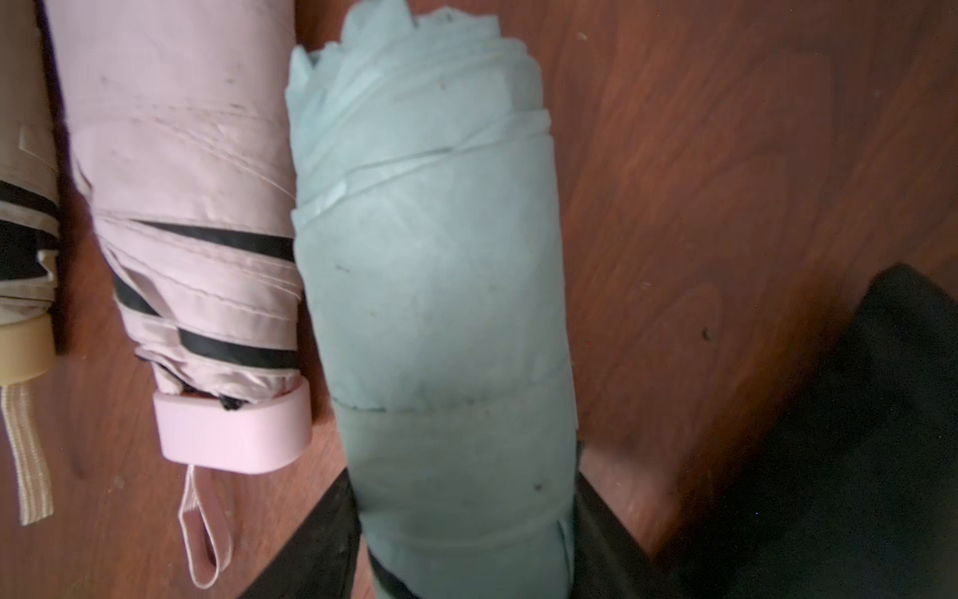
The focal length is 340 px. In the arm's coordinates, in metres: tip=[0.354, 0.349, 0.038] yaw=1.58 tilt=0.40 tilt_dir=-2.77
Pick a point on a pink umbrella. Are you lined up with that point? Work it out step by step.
Pink umbrella: pixel (182, 180)
Spot straight below the gripper: (481, 440)
Offset right in the image ≈ -0.074 m
Offset up in the image ≈ 0.079 m
Image right, in the arm's axes = (cos(yaw), sin(yaw)) = (cos(1.58), sin(1.58)) = (-0.009, 1.000)
Image up, in the arm's axes = (-sin(yaw), cos(yaw)) = (-1.000, -0.009)
Move = offset right × image right + offset up × image up = -0.074 × (-0.009, 1.000) + 0.079 × (-1.000, -0.009) = (-0.078, -0.075) m
Target = tip + move = (0.354, 0.349) + (-0.078, -0.075) = (0.276, 0.274) m
Distance to move = √((-0.078)² + (-0.075)²) = 0.108 m
Lined up (within 0.02 m)? 0.108 ≥ 0.02, so no
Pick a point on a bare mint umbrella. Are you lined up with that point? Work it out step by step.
Bare mint umbrella: pixel (430, 259)
Spot straight below the gripper: (481, 440)
Offset right in the image ≈ -0.004 m
Offset up in the image ≈ 0.060 m
Image right, in the arm's axes = (cos(yaw), sin(yaw)) = (cos(1.58), sin(1.58)) = (-0.009, 1.000)
Image up, in the arm's axes = (-sin(yaw), cos(yaw)) = (-1.000, -0.009)
Move = offset right × image right + offset up × image up = -0.004 × (-0.009, 1.000) + 0.060 × (-1.000, -0.009) = (-0.060, -0.005) m
Target = tip + move = (0.354, 0.349) + (-0.060, -0.005) = (0.294, 0.344) m
Distance to move = √((-0.060)² + (-0.005)²) = 0.060 m
Lined up (within 0.02 m)? 0.060 ≥ 0.02, so no
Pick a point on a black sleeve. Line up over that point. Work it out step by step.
Black sleeve: pixel (855, 442)
Spot straight below the gripper: (481, 440)
Offset right in the image ≈ 0.091 m
Offset up in the image ≈ 0.021 m
Image right, in the arm's axes = (cos(yaw), sin(yaw)) = (cos(1.58), sin(1.58)) = (-0.009, 1.000)
Image up, in the arm's axes = (-sin(yaw), cos(yaw)) = (-1.000, -0.009)
Move = offset right × image right + offset up × image up = 0.091 × (-0.009, 1.000) + 0.021 × (-1.000, -0.009) = (-0.022, 0.091) m
Target = tip + move = (0.354, 0.349) + (-0.022, 0.091) = (0.332, 0.440) m
Distance to move = √((-0.022)² + 0.091²) = 0.094 m
Already lined up (within 0.02 m)? 0.094 ≥ 0.02, so no
